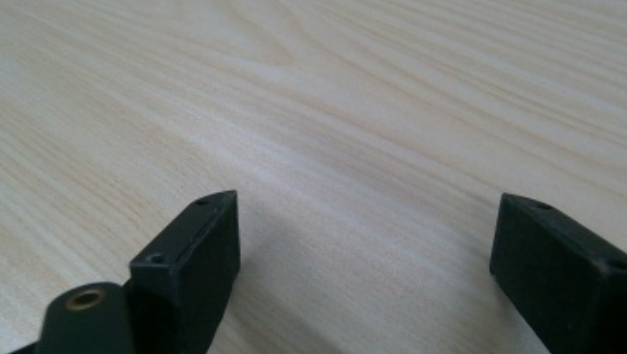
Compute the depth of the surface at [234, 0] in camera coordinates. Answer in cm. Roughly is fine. ~17 centimeters
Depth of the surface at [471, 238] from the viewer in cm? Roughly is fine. ~11 centimeters
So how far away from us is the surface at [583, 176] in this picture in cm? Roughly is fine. ~12 centimeters
